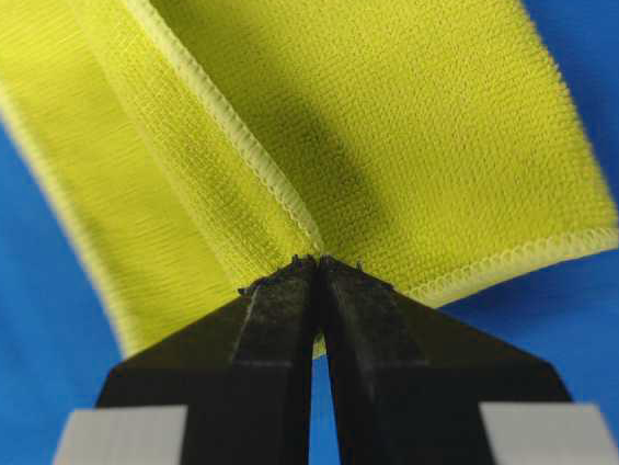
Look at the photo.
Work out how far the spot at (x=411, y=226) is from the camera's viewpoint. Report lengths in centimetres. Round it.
19 centimeters
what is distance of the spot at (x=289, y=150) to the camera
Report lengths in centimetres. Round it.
19 centimeters
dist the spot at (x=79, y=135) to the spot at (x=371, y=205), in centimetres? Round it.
8 centimeters
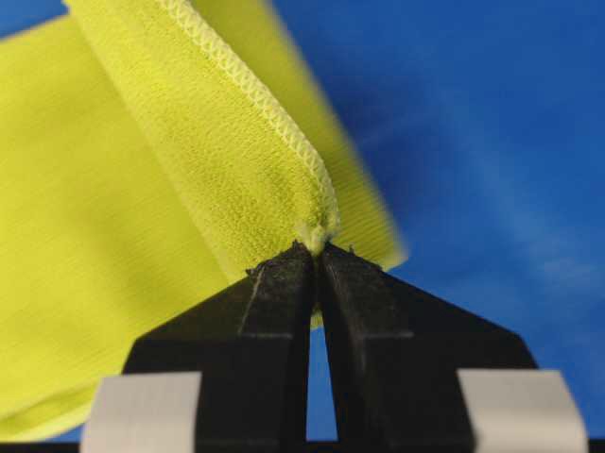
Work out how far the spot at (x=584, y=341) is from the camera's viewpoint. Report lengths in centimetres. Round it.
25 centimeters
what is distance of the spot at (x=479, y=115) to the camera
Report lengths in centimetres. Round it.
26 centimeters
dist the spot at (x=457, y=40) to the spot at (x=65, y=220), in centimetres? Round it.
18 centimeters
